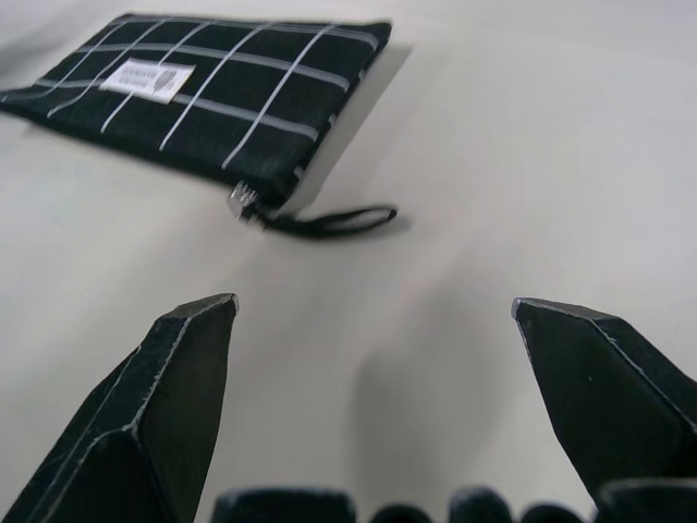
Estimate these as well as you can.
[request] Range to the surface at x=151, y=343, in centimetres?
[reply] It's roughly 7.0 centimetres from the lens.
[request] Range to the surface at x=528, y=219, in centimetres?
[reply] It's roughly 16.6 centimetres from the lens.
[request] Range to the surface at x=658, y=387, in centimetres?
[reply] It's roughly 6.1 centimetres from the lens.
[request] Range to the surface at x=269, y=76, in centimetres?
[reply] It's roughly 22.1 centimetres from the lens.
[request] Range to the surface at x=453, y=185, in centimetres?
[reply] It's roughly 18.2 centimetres from the lens.
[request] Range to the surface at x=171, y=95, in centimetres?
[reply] It's roughly 22.9 centimetres from the lens.
